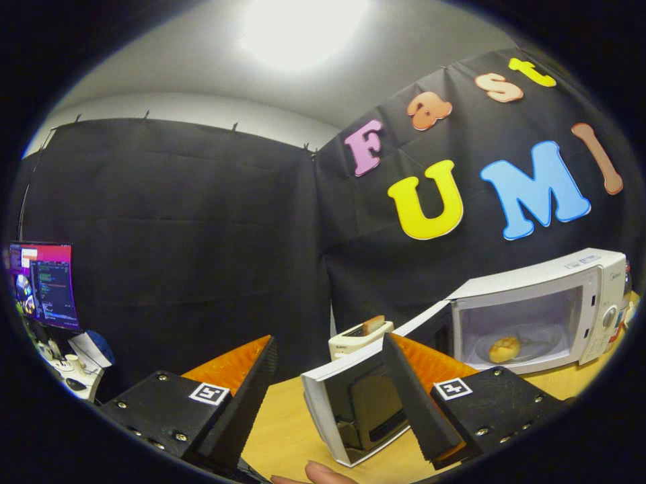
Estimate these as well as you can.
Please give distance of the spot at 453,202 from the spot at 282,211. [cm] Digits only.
78.5
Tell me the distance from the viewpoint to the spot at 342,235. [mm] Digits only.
1078
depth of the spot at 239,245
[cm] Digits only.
92.0
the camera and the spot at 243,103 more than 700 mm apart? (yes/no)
Yes
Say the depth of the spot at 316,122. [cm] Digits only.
198.3
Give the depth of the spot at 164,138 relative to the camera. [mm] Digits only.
797
